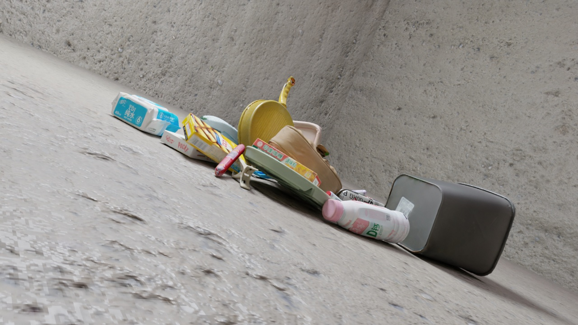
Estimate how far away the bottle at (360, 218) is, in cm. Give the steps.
Edges: (321, 208), (409, 231)
True size ~ 17.8 cm
Size in the image = sqrt((409 - 321)**2 + (231 - 208)**2) = 91 px
Focal length ~ 410 px
Distance from the camera = focal length * true size / size in the image = 410 * 17.8 / 91 = 80.2 cm
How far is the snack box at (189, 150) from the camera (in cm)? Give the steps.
Edges: (162, 134), (214, 162)
True size ~ 12.7 cm
Size in the image = sqrt((214 - 162)**2 + (162 - 134)**2) = 59 px
Distance from the camera = focal length * true size / size in the image = 410 * 12.7 / 59 = 88.3 cm
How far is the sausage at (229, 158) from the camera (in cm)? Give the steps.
Edges: (243, 144), (215, 175)
True size ~ 8.1 cm
Size in the image = sqrt((243 - 215)**2 + (175 - 144)**2) = 42 px
Distance from the camera = focal length * true size / size in the image = 410 * 8.1 / 42 = 79.1 cm
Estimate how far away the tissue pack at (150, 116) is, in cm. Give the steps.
Edges: (114, 99), (177, 131)
True size ~ 15.8 cm
Size in the image = sqrt((177 - 114)**2 + (131 - 99)**2) = 71 px
Distance from the camera = focal length * true size / size in the image = 410 * 15.8 / 71 = 91.2 cm
